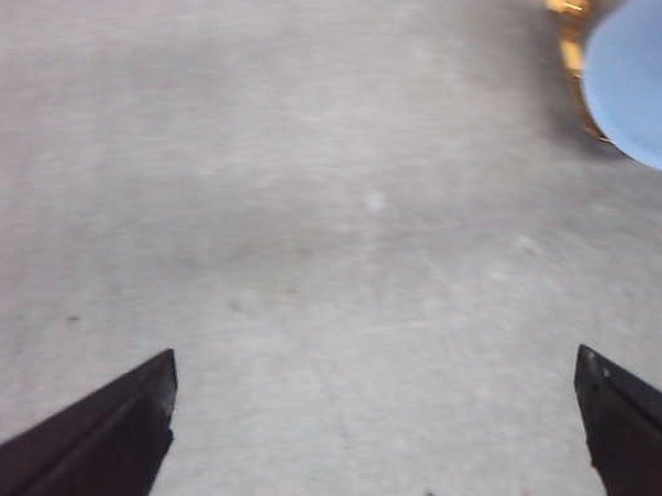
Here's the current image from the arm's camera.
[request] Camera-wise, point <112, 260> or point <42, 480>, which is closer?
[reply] point <42, 480>
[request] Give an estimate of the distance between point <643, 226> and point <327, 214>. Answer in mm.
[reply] 161 millimeters
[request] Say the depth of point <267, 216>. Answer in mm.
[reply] 291 millimeters
